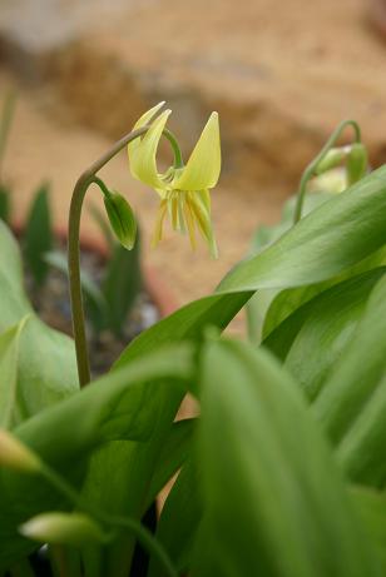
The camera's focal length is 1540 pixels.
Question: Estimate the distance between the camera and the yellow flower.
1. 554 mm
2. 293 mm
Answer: 1

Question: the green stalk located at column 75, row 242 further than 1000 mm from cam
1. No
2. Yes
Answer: 1

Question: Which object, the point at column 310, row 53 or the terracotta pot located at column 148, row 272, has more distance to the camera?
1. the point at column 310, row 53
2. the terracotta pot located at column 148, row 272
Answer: 1

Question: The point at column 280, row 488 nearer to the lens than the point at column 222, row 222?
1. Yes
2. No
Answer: 1

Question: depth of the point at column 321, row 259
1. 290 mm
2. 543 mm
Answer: 2

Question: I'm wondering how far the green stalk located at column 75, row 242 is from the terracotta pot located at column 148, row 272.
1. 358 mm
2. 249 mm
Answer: 1

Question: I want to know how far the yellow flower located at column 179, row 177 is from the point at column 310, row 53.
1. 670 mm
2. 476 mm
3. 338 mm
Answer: 1

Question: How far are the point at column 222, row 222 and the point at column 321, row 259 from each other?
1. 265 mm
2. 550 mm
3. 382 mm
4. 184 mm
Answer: 2

